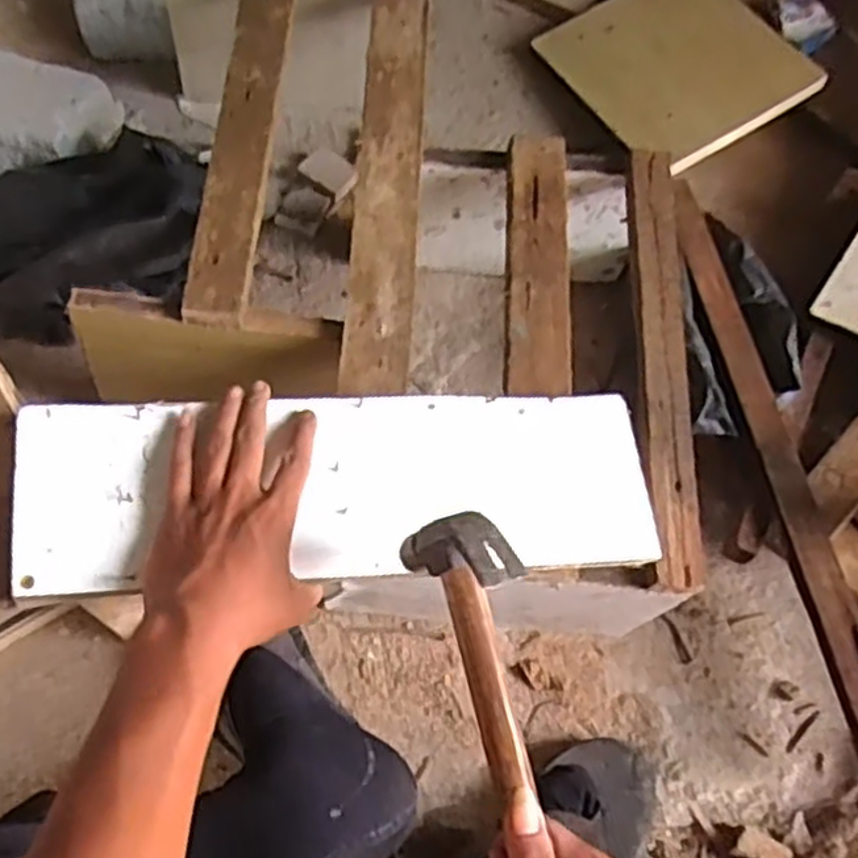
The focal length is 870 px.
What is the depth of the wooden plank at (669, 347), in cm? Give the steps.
Endpoints: (644, 150), (680, 593)
Real span ≈ 32.5 cm
Span in pixels = √((680 - 644)² + (593 - 150)²) = 444 px
Distance = focal length × real span / span in pixels = 870 × 32.5 / 444 = 63.7 cm
